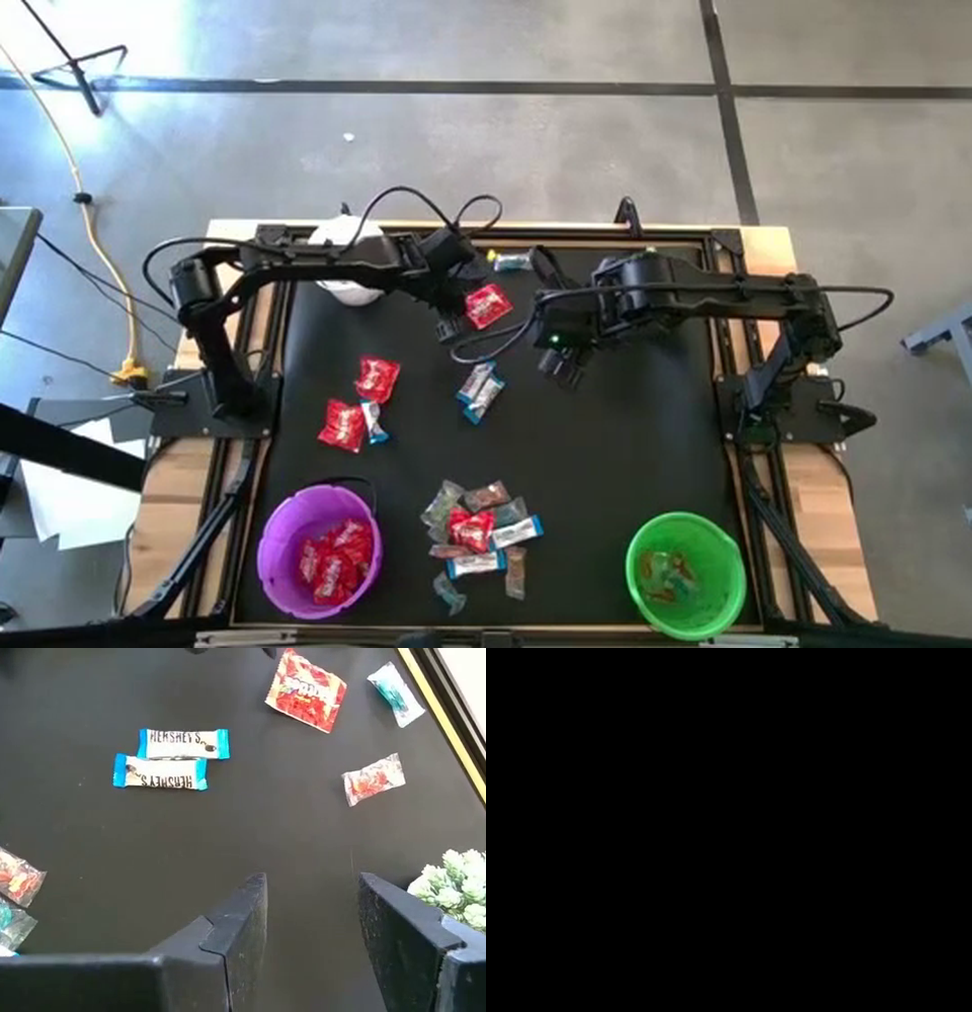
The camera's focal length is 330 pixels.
the spiky potted plant near (482, 901) lateral position vs fingertips: 6.5 inches to the right
Cam view up-or-down from the gripper's centerline for the spiky potted plant near (482, 901): down
